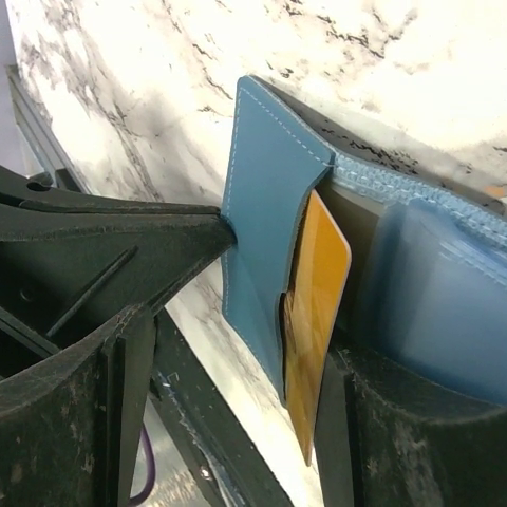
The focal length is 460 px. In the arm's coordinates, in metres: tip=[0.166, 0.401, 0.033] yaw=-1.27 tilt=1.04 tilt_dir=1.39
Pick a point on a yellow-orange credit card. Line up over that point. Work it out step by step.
Yellow-orange credit card: pixel (317, 305)
Spot straight below the gripper: (262, 300)
Error right in the image ~ 0.037 m
Error up in the image ~ 0.022 m
Image right, in the arm's axes = (cos(yaw), sin(yaw)) = (cos(-1.27), sin(-1.27)) = (0.296, -0.955)
Image up, in the arm's axes = (-sin(yaw), cos(yaw)) = (0.955, 0.296)
Move = error right * image right + error up * image up = 0.037 * (0.296, -0.955) + 0.022 * (0.955, 0.296) = (0.032, -0.029) m
Target = tip + move = (0.166, 0.401) + (0.032, -0.029) = (0.198, 0.372) m
Distance to move = sqrt(0.032**2 + (-0.029)**2) = 0.043 m
Lined up before moving (within 0.02 m)? 0.043 >= 0.02, so no
